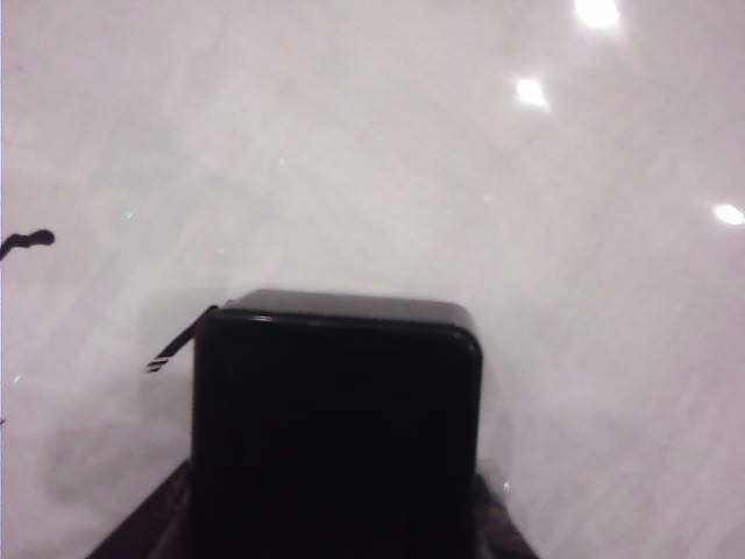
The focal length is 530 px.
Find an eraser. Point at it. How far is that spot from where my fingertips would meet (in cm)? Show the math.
Where the fingertips would meet: pixel (329, 483), depth ≈ 9.6 cm
Eraser: pixel (338, 431), depth ≈ 9.5 cm
Forward = object depth − fingertip depth = 9.5 − 9.6 = -0.1 cm
Right of the fingertips ≈ 0.2 cm
Down from the fingertips ≈ -1.0 cm
Straight-line distance = √(forward² + right² + down²) = √((-0.1)² + 0.2² + (-1.0)²) = 1.0 cm
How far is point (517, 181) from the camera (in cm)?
11.1
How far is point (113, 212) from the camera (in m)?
0.116
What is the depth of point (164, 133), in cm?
11.3
